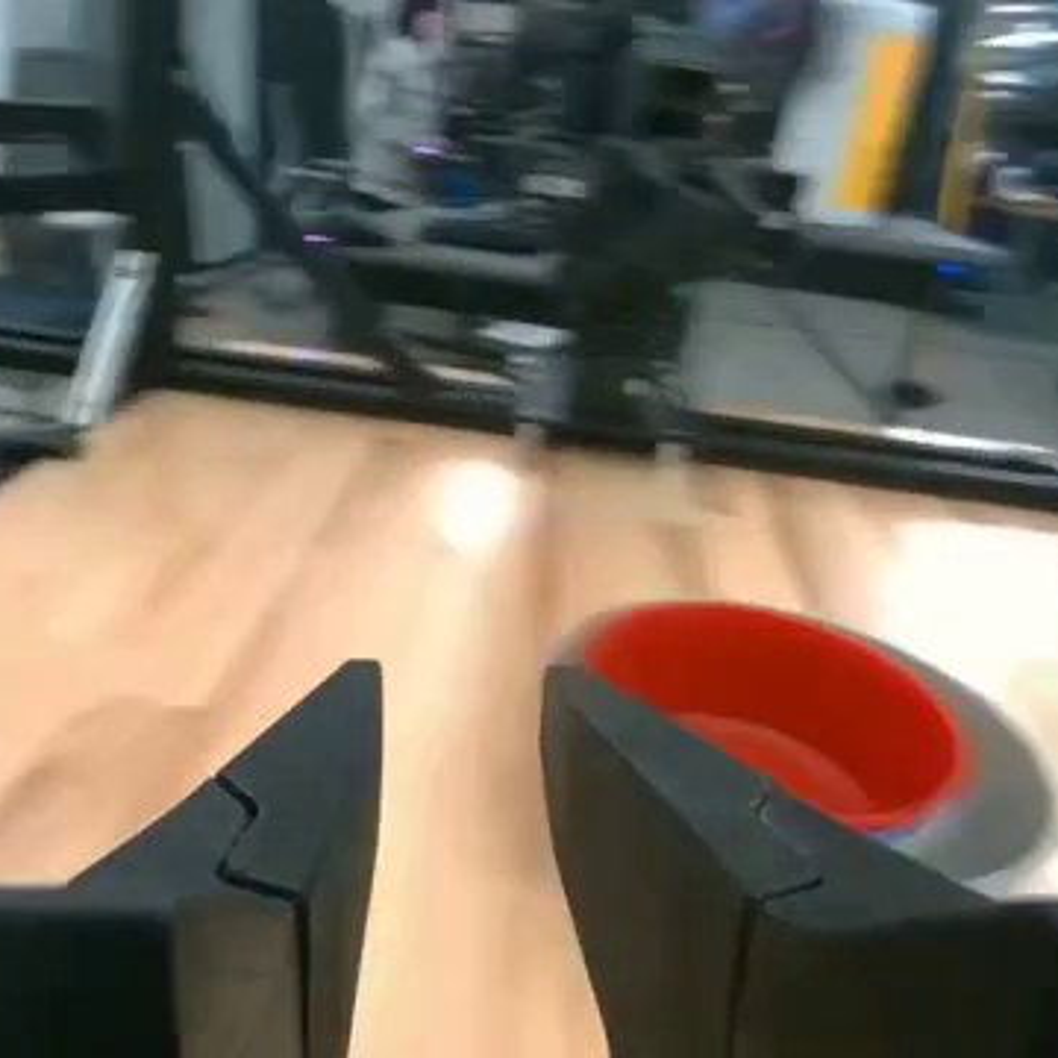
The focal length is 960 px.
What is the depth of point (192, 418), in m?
0.721
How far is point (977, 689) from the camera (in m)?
0.454
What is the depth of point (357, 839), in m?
0.080
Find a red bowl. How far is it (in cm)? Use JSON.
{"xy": [771, 686], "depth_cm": 35.1}
